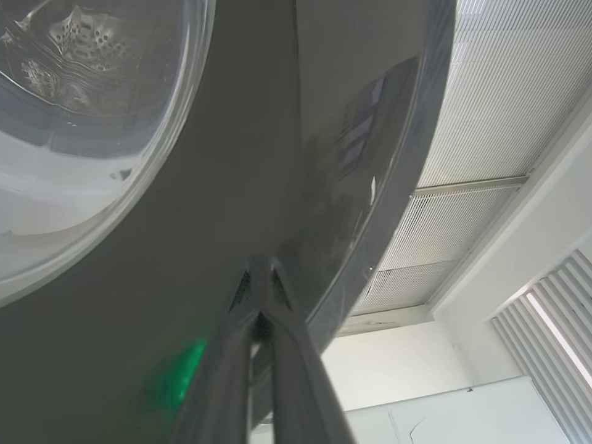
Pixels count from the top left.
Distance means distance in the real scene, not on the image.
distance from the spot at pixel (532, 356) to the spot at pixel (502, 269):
58 centimeters
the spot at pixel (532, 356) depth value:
213 centimeters
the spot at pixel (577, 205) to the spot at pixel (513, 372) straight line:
121 centimeters
